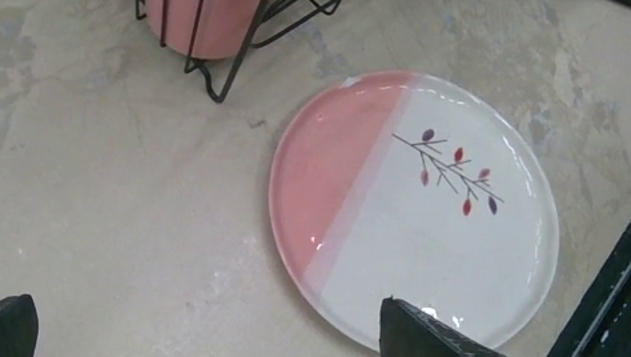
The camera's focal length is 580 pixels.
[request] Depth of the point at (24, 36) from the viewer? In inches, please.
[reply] About 15.2in from the camera.
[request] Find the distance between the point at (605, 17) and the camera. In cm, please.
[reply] About 54.2cm from the camera.
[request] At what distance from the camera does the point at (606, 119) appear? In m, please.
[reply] Estimated at 0.501m.
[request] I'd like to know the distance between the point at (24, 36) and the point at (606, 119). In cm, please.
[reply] Close to 45.4cm.
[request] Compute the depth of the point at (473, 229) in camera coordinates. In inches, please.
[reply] Estimated at 16.6in.
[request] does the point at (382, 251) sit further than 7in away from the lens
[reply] yes
